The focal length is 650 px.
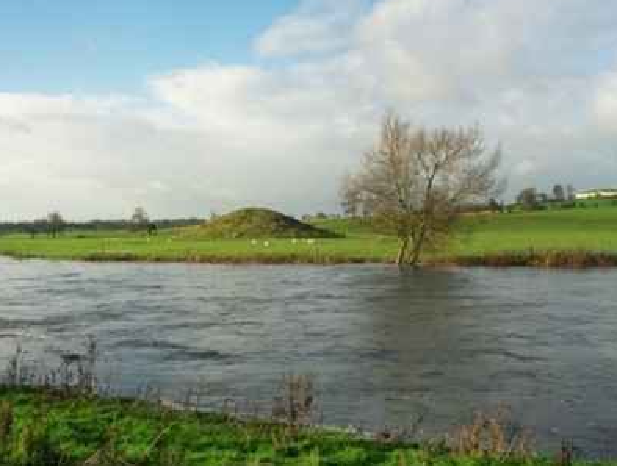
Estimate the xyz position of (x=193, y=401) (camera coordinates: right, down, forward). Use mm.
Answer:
(-2473, 3622, 14079)

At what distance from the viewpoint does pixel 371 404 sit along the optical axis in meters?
13.9

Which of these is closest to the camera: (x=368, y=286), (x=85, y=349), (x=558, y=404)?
(x=558, y=404)

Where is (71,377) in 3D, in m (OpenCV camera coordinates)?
(-5.78, 3.53, 15.99)

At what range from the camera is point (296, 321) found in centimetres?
2712

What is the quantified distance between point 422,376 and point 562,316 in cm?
1296

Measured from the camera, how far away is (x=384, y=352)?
19865 mm

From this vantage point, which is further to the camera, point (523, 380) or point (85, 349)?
point (85, 349)

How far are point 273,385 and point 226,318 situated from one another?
1281 cm

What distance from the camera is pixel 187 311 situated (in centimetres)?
3056

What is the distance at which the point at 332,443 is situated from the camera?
33.5ft

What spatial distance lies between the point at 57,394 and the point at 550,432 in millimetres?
9679

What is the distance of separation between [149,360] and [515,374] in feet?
33.8

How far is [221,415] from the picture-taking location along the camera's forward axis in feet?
40.0

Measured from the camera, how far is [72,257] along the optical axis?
249 ft

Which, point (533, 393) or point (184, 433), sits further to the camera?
point (533, 393)

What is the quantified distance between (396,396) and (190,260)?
2206 inches

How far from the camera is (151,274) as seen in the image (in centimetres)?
5383

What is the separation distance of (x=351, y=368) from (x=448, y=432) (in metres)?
6.17

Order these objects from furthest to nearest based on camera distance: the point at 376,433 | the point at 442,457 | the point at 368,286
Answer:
the point at 368,286 → the point at 376,433 → the point at 442,457

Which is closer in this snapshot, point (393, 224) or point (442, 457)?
point (442, 457)

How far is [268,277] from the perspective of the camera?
49.2 m

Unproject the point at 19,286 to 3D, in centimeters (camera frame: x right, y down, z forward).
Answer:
(-1931, 362, 4388)
